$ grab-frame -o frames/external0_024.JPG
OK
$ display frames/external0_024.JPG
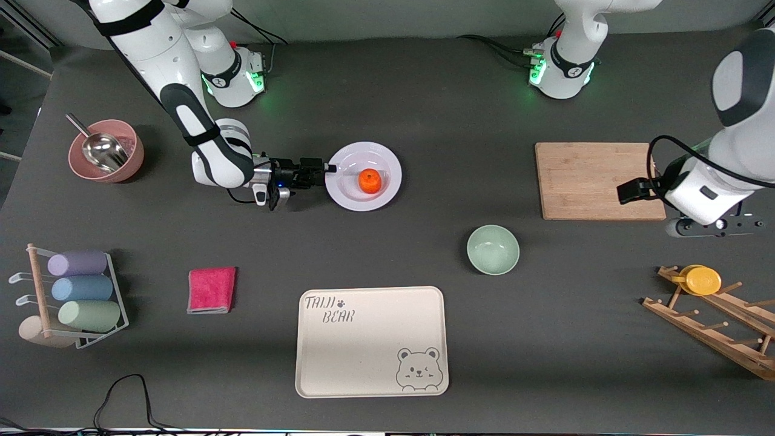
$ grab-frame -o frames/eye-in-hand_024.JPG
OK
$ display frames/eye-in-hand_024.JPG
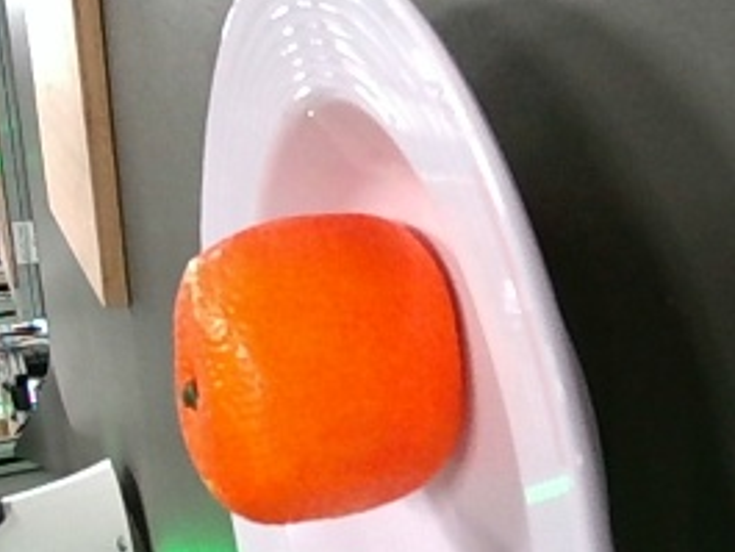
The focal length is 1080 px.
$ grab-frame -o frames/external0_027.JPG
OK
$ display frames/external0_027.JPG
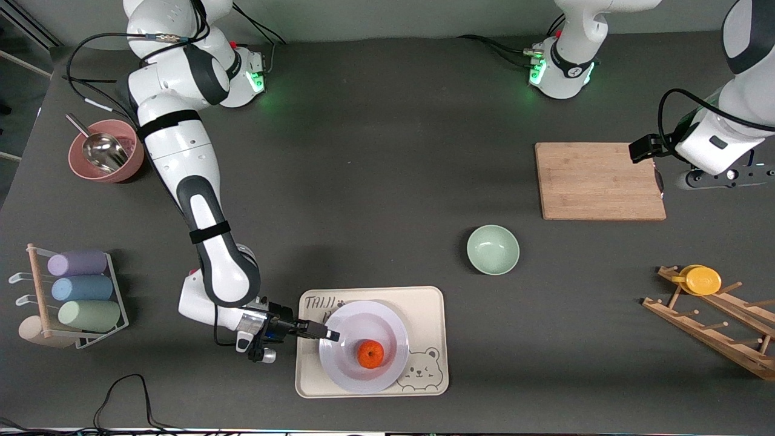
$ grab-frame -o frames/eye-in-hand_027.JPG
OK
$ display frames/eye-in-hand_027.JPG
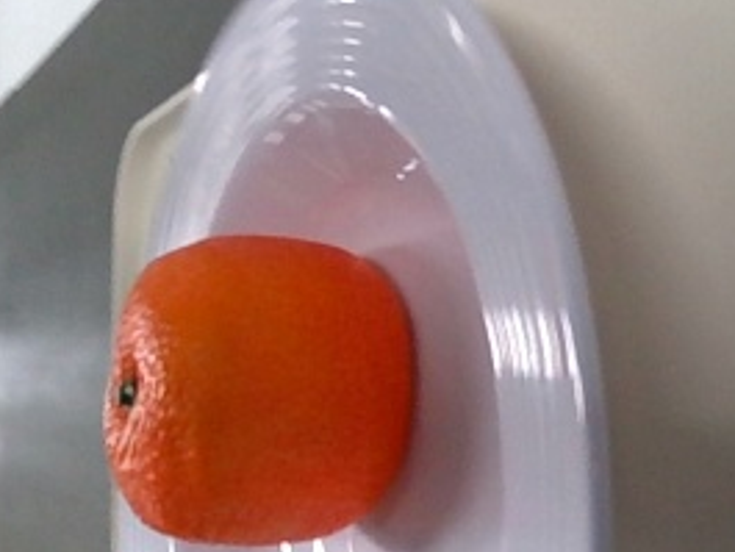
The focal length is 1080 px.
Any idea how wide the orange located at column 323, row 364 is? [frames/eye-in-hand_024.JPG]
The real width of the orange located at column 323, row 364 is roughly 2.5 in.
